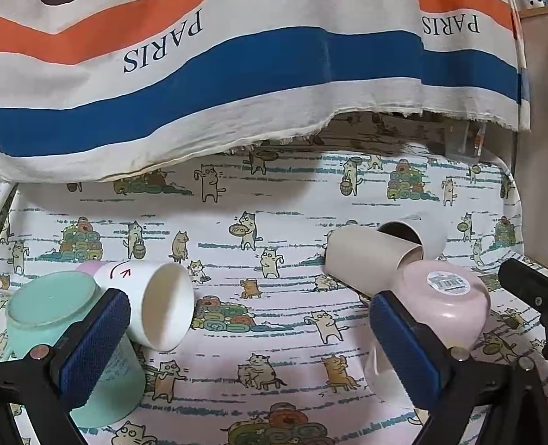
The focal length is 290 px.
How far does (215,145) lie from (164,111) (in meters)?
0.07

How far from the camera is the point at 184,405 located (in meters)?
0.17

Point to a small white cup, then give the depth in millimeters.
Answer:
(157, 307), 256 millimeters

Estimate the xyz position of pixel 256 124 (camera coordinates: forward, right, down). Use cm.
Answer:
(26.2, -1.6, -9.5)

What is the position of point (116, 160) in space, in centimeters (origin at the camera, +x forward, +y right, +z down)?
(27.4, -17.2, -6.8)

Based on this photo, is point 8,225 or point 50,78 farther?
point 8,225

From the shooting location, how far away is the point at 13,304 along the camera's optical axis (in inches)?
4.70

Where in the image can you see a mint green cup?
[45,318]

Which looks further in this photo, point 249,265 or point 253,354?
point 249,265

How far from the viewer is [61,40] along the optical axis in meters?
0.25

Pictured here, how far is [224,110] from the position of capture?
0.827 ft

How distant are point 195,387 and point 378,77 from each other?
391 millimetres

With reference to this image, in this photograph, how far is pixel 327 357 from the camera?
0.748 feet

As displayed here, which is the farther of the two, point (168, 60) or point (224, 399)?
point (168, 60)

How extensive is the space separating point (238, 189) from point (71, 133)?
231 millimetres

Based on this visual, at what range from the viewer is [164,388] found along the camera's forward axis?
180 millimetres

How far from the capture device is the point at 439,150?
502 millimetres

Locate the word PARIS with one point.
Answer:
(163, 48)

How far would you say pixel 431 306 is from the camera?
15.3 cm

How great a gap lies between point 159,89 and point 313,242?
286 mm
